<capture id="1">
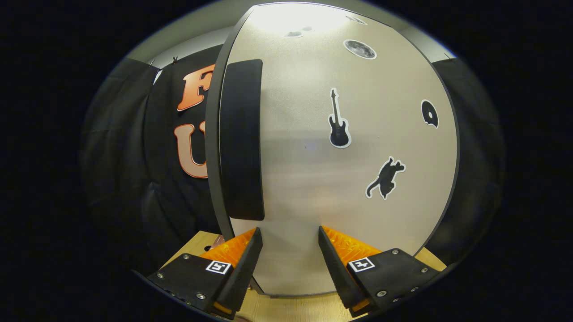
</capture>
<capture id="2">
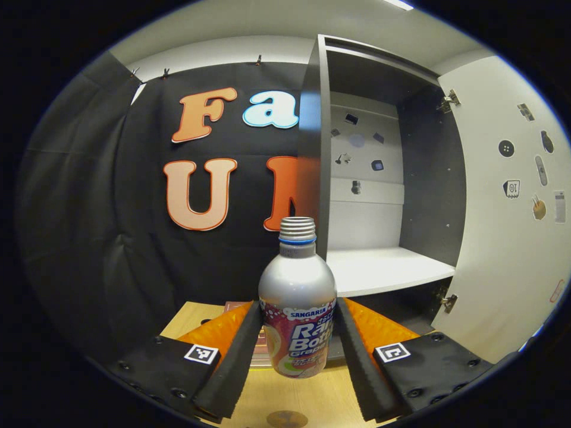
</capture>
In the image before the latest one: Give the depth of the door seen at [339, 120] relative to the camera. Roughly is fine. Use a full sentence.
The distance between the lens and the door seen at [339, 120] is 13 cm.

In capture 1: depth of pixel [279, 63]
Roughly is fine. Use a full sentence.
In camera coordinates, pixel [279, 63] has a depth of 13 cm.

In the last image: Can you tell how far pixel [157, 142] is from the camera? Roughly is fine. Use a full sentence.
In camera coordinates, pixel [157, 142] has a depth of 66 cm.

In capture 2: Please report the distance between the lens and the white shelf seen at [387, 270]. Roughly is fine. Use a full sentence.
The z-distance from the camera to the white shelf seen at [387, 270] is 34 cm.

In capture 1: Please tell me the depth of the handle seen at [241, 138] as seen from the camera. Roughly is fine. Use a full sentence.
From the lens, the handle seen at [241, 138] is about 13 cm away.

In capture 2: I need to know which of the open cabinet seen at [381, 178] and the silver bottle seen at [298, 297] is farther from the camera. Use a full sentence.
Of the pair the open cabinet seen at [381, 178] and the silver bottle seen at [298, 297], the one farther out is the open cabinet.

